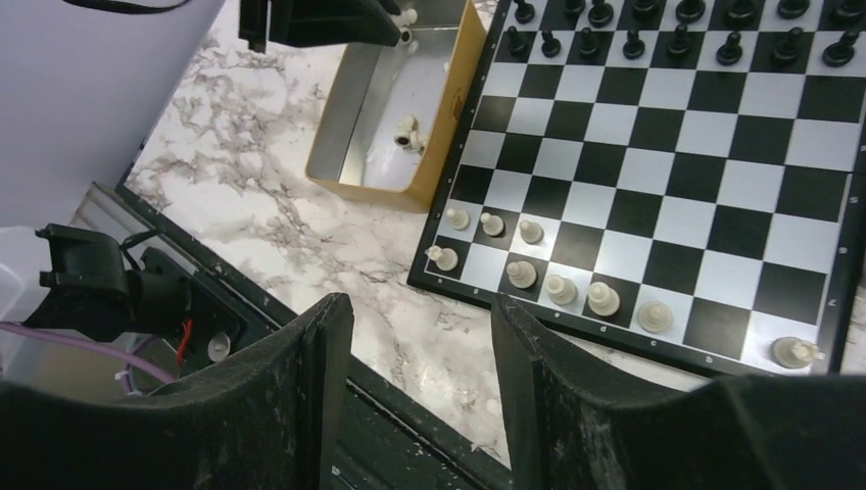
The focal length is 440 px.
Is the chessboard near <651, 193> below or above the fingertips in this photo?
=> above
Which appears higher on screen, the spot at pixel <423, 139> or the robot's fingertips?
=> the spot at pixel <423, 139>
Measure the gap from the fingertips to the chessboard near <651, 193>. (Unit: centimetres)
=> ~22.5 centimetres
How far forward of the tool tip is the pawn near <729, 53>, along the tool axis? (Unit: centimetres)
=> ~21.0 centimetres
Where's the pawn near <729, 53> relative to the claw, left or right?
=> right
